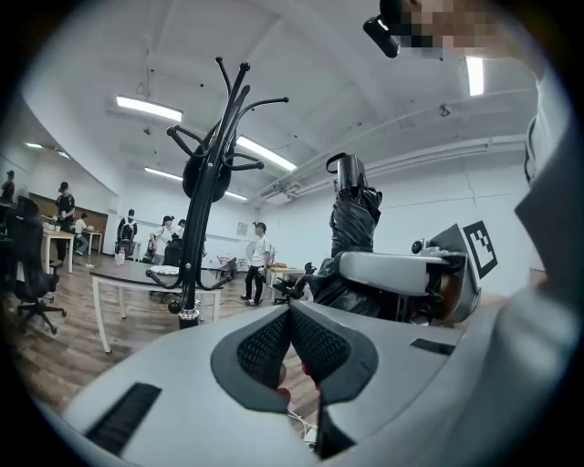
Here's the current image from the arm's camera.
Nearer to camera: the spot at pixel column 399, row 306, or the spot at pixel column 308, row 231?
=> The spot at pixel column 399, row 306.
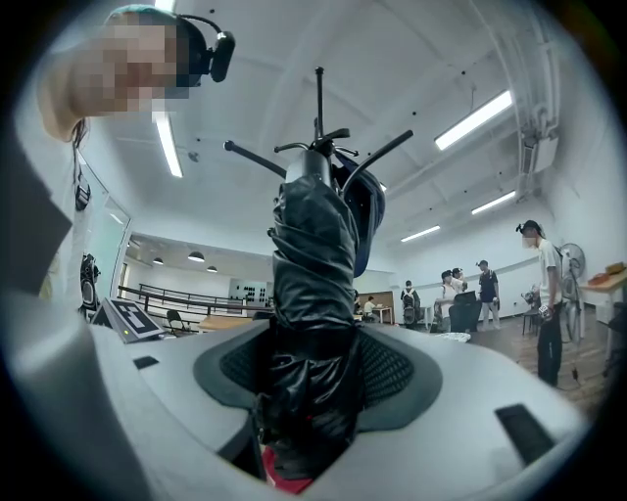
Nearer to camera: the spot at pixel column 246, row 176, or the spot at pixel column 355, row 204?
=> The spot at pixel column 355, row 204.
